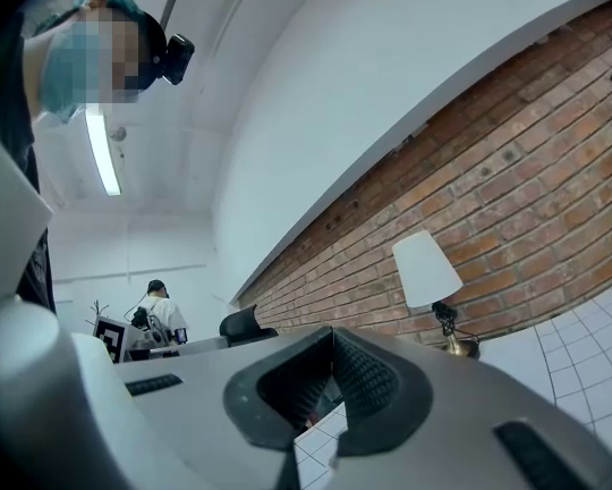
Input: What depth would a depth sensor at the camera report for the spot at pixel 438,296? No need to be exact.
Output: around 32 cm
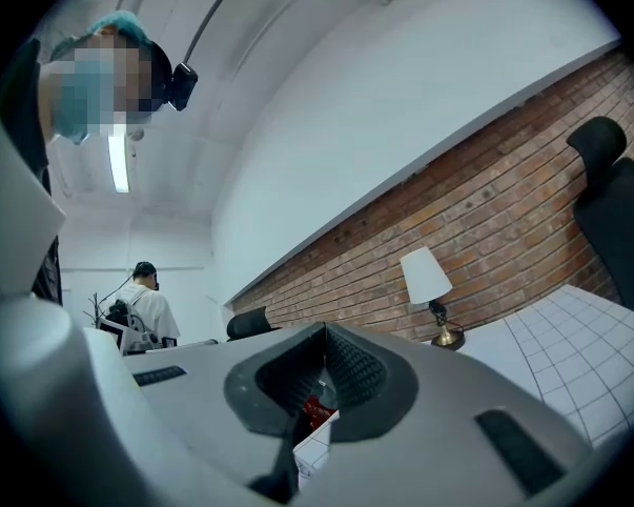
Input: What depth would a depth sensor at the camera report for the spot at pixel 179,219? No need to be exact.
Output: around 244 cm
